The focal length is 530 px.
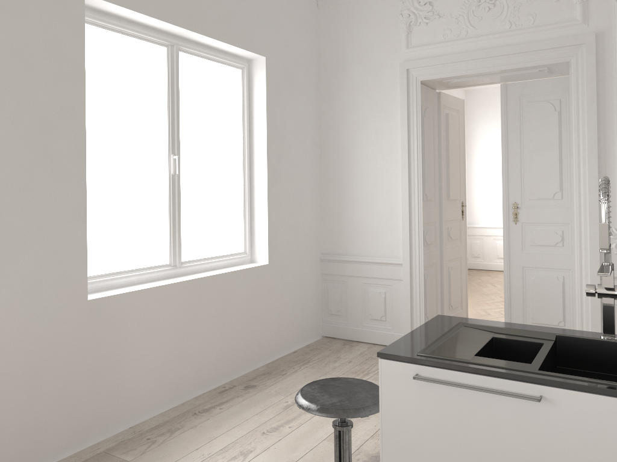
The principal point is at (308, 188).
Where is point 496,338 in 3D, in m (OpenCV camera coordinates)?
(0.70, 0.56, 1.97)

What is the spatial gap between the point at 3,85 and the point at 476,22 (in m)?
3.58

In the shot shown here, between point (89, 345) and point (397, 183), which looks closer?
point (89, 345)

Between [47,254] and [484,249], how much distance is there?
8128mm

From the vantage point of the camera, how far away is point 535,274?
4.77m

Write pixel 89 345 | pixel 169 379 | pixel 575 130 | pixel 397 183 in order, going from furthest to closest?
pixel 397 183 > pixel 575 130 > pixel 169 379 > pixel 89 345

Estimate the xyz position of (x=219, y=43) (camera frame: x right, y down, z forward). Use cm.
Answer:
(-69, -112, 411)

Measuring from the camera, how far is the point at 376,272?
495 cm

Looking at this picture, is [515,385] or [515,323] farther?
[515,323]

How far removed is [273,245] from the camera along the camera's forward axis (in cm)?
460

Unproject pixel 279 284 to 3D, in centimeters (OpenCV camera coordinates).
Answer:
(-25, 85, 468)

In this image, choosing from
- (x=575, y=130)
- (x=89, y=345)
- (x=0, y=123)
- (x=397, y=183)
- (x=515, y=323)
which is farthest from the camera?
(x=397, y=183)

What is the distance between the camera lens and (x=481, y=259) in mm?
9584

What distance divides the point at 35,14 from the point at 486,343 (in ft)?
8.91

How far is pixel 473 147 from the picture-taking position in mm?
9673

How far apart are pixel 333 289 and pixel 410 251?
35.5 inches

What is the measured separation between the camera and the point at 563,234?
466cm

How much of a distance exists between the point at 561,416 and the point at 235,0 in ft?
12.2

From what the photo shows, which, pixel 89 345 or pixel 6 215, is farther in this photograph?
pixel 89 345

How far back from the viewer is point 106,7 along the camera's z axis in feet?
10.8

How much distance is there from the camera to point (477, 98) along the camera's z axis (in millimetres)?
9639

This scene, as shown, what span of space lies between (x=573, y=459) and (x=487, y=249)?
8435 mm

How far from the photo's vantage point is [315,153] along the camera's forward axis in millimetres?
5222
